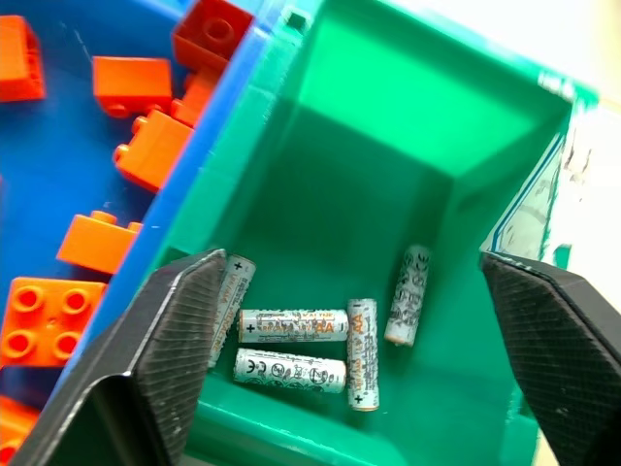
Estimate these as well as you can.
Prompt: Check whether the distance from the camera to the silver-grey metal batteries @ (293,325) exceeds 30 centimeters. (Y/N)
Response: N.

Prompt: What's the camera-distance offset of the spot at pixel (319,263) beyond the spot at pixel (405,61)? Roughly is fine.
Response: Roughly 3 centimeters.

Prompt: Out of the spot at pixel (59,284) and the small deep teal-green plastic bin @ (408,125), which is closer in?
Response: It's the spot at pixel (59,284).

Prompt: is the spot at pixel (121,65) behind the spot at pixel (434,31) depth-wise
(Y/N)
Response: Y.

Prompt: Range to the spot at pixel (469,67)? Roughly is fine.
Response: Maybe 15 centimeters.

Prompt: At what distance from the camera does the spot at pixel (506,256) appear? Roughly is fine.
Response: The spot at pixel (506,256) sits about 9 centimeters away.

